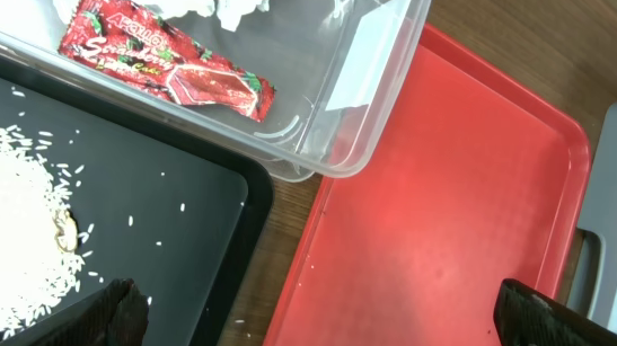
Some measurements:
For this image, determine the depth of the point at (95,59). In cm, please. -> 23.6 centimeters
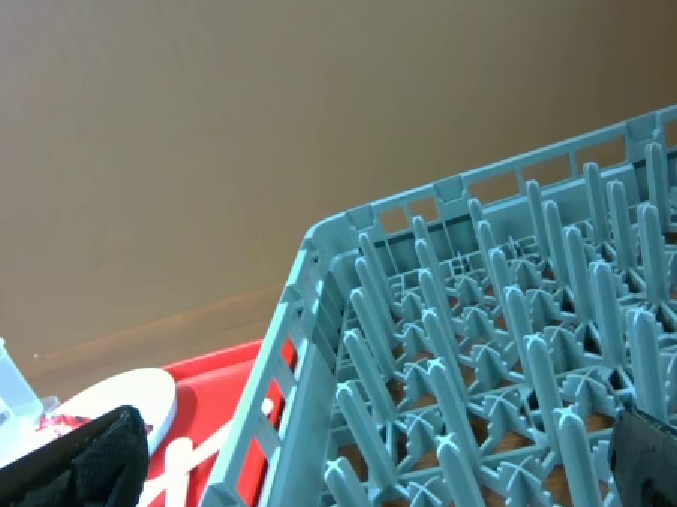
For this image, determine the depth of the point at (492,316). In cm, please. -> 40.2 centimeters
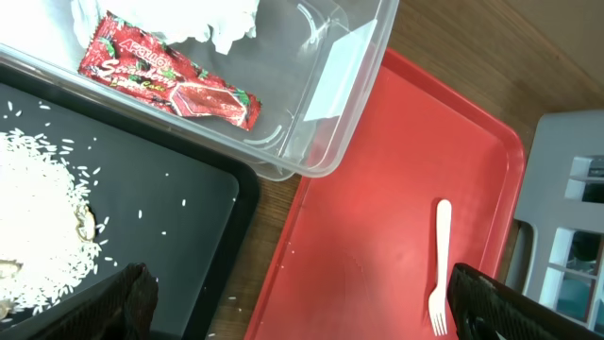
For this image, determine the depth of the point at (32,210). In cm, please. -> 22.1 centimeters
